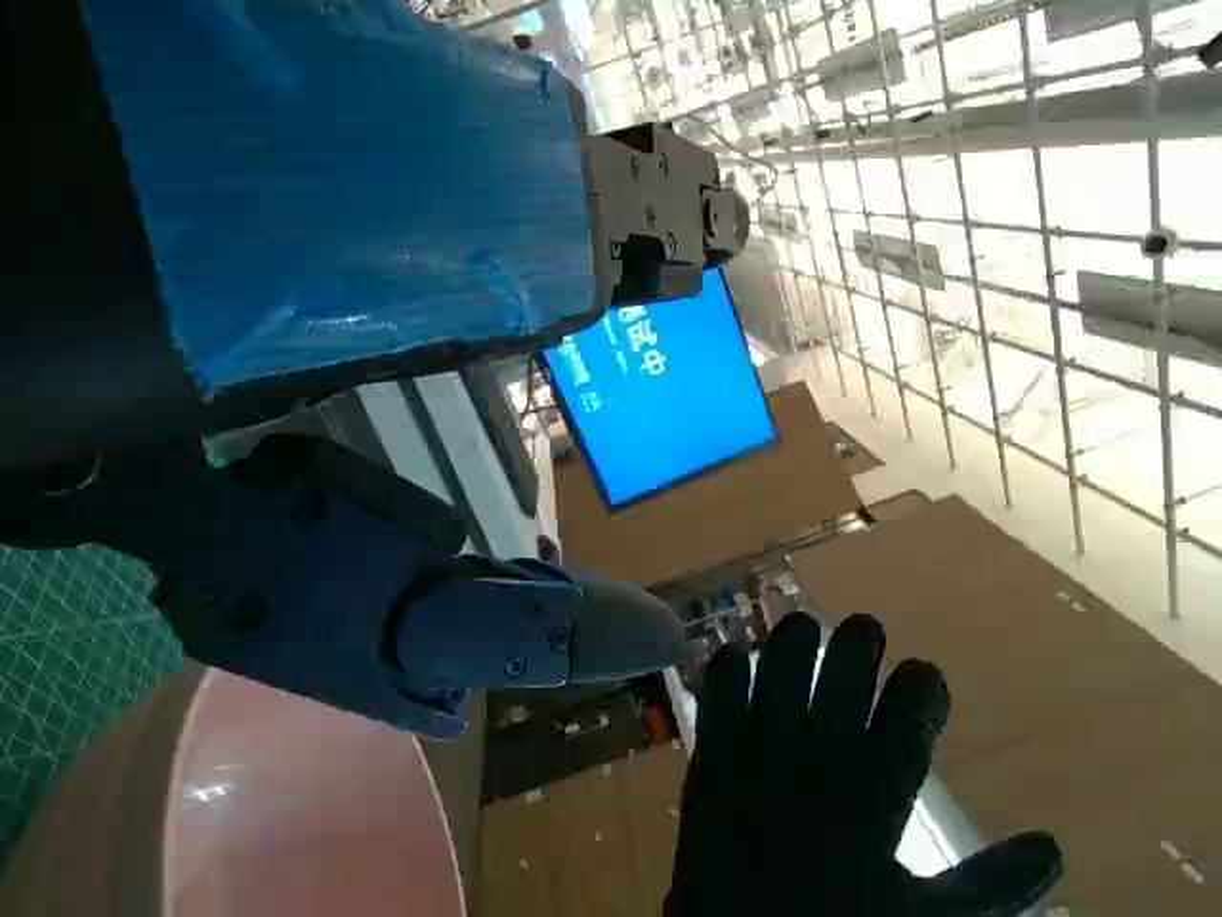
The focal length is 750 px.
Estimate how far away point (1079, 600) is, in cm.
279.0
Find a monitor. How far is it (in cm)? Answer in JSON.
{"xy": [663, 402], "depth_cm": 129.5}
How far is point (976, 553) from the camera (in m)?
3.16
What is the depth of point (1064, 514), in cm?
351.3
